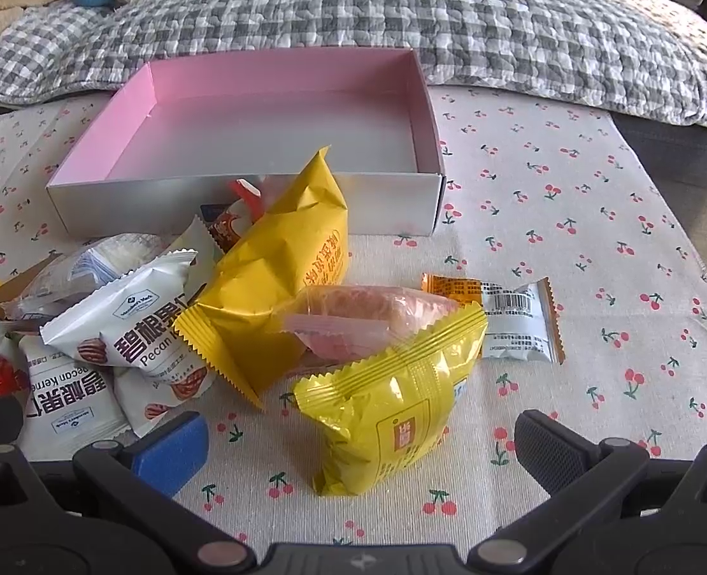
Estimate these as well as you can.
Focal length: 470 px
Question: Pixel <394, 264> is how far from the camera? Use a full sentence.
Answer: The depth of pixel <394, 264> is 0.270 m.

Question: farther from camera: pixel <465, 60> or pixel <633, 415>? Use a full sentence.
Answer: In this photo, of pixel <465, 60> and pixel <633, 415>, the more distant one is pixel <465, 60>.

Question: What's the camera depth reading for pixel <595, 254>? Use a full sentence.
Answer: In camera coordinates, pixel <595, 254> has a depth of 0.280 m.

